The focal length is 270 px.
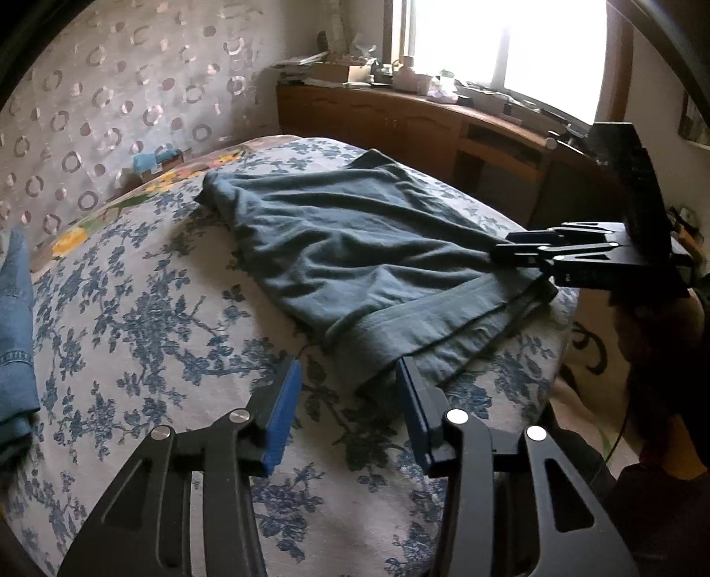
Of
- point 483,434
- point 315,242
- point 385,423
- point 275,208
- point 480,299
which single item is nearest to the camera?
point 483,434

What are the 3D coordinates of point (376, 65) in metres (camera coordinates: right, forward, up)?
(0.188, 1.295, 1.529)

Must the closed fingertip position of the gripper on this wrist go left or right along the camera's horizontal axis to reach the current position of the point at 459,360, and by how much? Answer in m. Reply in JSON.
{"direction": "right", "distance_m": 0.064}

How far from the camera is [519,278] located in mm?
184

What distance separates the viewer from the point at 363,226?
0.734 ft

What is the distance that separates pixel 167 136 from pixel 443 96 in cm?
167.7

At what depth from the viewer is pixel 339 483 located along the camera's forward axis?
0.365 ft

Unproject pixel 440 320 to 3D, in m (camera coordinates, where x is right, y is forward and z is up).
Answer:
(0.053, 0.152, -0.012)

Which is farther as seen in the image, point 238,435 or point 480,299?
point 480,299

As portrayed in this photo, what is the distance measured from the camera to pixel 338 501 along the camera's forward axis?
105 mm

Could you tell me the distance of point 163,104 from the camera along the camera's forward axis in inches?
43.12

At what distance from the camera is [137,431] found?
4.51 inches

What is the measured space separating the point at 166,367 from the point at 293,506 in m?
0.12

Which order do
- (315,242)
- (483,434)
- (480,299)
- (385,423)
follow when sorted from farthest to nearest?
(315,242) → (480,299) → (385,423) → (483,434)

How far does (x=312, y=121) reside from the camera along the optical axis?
5.136 ft

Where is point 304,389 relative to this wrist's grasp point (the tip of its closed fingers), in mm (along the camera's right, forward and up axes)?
(-24, 14, -15)

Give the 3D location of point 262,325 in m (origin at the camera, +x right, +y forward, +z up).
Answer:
(-0.055, 0.172, -0.017)

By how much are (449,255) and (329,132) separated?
67.28 inches

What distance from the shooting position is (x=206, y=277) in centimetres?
19.8

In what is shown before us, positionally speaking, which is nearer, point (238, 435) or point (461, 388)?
point (238, 435)

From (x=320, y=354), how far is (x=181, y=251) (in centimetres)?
16.9

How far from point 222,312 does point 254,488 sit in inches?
4.60

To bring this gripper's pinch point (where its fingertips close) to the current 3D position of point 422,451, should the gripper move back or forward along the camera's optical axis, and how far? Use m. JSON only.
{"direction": "back", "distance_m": 0.062}

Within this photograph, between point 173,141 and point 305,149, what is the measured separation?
164.2cm

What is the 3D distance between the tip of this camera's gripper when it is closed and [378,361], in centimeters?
1.6

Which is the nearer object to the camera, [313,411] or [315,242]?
[313,411]

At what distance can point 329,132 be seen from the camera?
153.0cm
